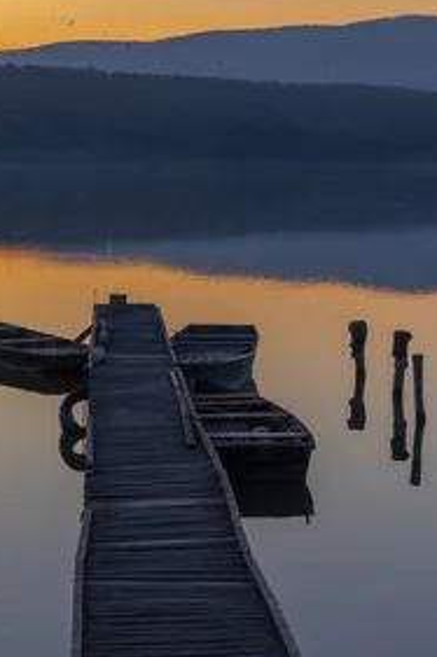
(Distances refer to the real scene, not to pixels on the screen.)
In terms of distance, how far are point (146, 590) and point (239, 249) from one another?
194 feet

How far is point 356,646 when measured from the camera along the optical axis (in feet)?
52.6

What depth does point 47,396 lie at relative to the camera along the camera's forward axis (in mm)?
32863

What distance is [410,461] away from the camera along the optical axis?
26.3 metres

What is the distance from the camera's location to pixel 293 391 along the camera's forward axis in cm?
3366

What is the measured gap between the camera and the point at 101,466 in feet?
67.5

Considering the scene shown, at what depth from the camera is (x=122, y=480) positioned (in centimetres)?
1968

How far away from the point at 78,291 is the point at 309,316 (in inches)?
451

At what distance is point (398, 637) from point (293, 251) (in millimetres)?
55338

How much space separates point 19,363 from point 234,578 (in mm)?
19920

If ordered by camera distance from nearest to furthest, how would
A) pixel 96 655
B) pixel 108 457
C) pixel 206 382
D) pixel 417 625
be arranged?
pixel 96 655
pixel 417 625
pixel 108 457
pixel 206 382

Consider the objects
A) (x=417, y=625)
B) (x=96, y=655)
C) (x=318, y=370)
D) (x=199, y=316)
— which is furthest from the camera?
(x=199, y=316)

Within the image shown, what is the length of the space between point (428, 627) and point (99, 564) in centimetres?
406

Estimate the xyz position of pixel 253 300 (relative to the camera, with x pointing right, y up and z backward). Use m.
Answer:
(1.24, 0.99, -51.91)

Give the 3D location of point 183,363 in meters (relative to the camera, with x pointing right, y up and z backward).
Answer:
(-0.73, -0.73, -30.27)

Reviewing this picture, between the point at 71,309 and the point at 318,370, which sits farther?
the point at 71,309

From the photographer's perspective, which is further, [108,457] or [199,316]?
[199,316]

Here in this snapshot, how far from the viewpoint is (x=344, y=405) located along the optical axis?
31.8 meters

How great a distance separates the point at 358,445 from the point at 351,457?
1.10 metres

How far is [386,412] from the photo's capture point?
31.2 m

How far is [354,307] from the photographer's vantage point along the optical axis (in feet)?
163

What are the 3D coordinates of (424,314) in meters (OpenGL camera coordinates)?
(6.62, 0.45, -47.17)

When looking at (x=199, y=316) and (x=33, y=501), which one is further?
(x=199, y=316)
